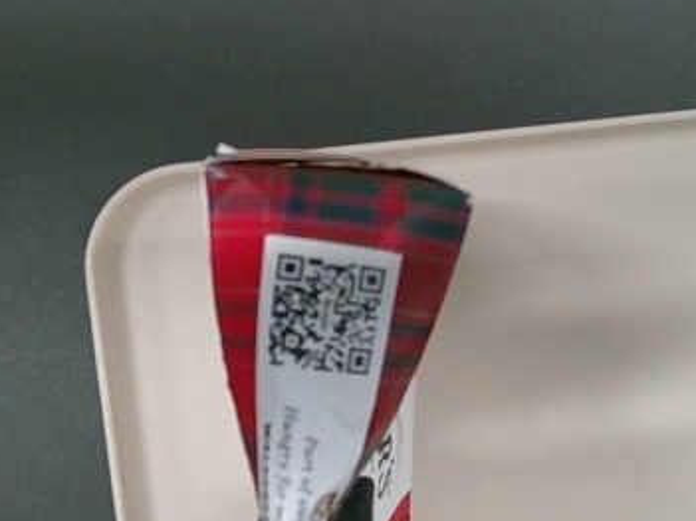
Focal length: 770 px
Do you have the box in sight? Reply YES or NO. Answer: YES
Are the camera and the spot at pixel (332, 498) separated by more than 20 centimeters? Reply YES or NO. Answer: NO
